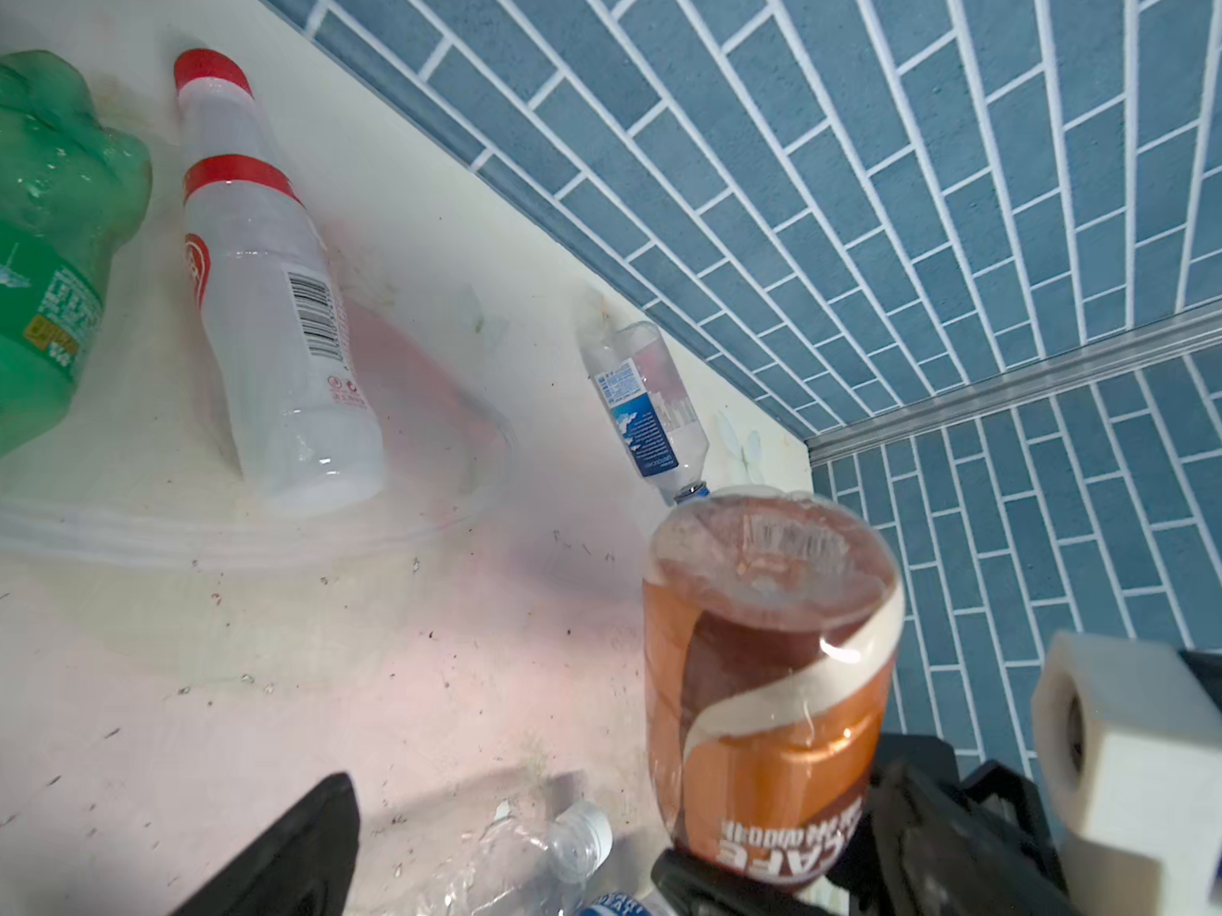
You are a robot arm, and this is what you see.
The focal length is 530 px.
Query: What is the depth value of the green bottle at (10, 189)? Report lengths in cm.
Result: ~16.2 cm
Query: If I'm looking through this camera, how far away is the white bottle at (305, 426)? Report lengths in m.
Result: ~0.212 m
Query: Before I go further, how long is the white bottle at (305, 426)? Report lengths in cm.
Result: ~20.9 cm
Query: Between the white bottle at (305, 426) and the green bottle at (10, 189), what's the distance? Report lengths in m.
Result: ~0.101 m
